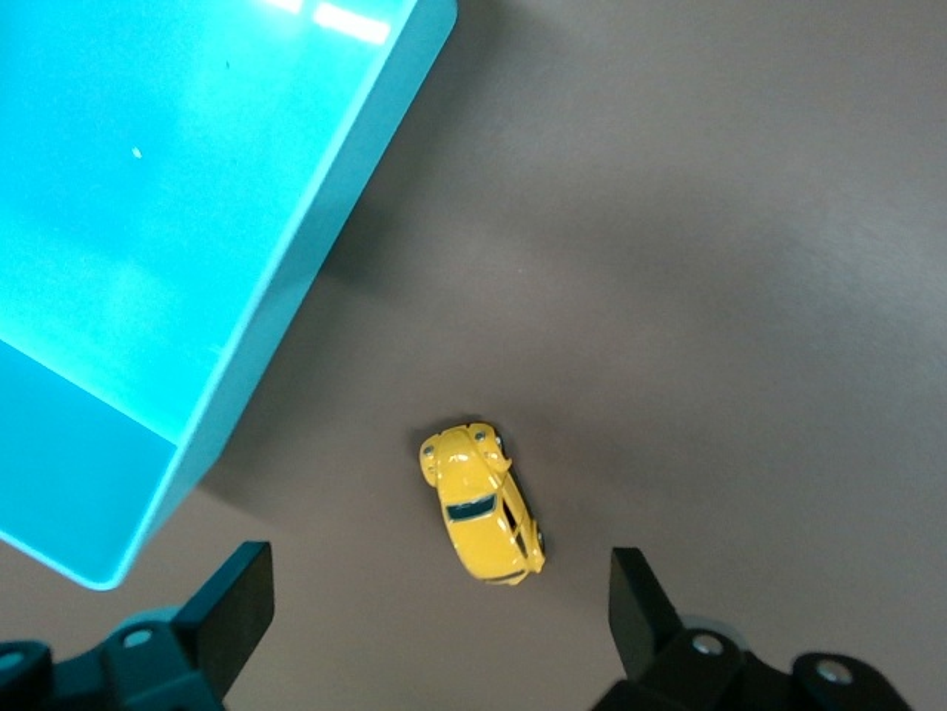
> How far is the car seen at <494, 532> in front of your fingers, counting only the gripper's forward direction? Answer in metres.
approximately 0.149 metres
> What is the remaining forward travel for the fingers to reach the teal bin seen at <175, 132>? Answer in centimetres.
approximately 14.0 centimetres
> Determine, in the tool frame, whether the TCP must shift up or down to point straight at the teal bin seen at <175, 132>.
up
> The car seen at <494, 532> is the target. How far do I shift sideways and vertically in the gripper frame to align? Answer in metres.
0.019 metres right, then 0.045 metres down
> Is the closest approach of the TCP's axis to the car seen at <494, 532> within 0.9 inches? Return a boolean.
false
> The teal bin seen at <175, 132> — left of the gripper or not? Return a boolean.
true
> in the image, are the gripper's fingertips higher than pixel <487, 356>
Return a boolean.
false
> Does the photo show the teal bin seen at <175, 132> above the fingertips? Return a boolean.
true
